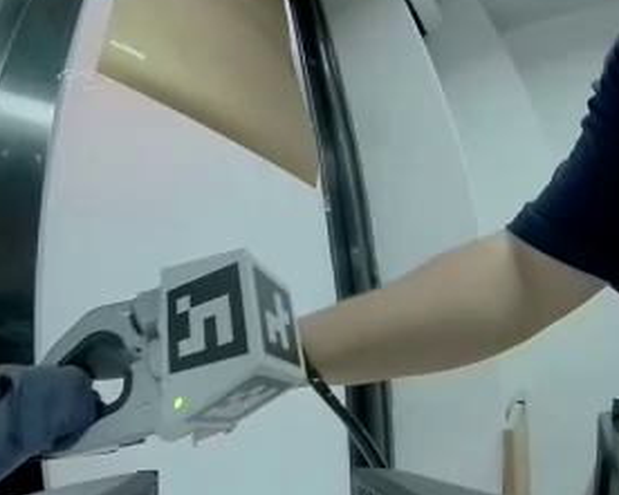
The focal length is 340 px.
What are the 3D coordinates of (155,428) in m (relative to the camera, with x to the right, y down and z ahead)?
(-0.086, 0.102, 0.159)

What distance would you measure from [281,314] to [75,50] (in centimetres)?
49.7

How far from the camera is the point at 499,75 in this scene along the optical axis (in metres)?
1.29

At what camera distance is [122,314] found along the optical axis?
0.614 ft

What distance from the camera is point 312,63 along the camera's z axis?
3.421 feet

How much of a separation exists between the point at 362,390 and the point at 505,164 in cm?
98.2

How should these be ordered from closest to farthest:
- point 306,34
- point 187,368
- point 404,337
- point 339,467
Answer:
1. point 187,368
2. point 404,337
3. point 339,467
4. point 306,34

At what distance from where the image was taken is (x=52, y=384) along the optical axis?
0.15 m

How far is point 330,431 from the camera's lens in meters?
0.66

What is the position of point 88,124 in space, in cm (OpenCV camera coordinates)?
(-28.1, -17.6, 39.0)

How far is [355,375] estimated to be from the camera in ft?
0.82

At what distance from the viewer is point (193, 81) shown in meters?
0.57

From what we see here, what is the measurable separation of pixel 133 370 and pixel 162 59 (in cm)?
54.3

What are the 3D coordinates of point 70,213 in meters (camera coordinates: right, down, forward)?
(-0.274, -0.050, 0.341)

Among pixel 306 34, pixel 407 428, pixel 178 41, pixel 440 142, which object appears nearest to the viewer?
pixel 178 41

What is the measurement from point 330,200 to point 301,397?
51.1cm

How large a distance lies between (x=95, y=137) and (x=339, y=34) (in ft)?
3.29

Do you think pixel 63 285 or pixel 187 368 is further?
pixel 63 285

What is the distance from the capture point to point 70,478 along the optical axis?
0.24 metres

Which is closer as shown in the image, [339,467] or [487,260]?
[487,260]

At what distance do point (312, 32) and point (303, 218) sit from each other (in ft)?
2.42

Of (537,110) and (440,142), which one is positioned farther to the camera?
(537,110)

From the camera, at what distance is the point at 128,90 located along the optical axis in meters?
0.46
